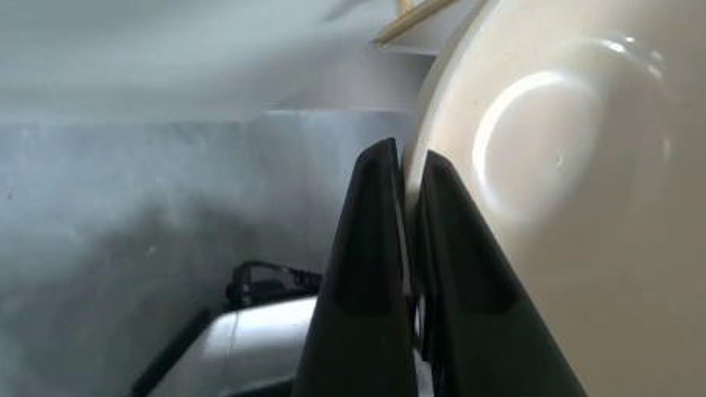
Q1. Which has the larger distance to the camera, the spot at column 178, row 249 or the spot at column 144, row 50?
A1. The spot at column 178, row 249.

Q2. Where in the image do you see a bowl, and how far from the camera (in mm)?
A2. column 649, row 165, 161 millimetres

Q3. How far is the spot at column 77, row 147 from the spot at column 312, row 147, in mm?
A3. Around 359 millimetres.

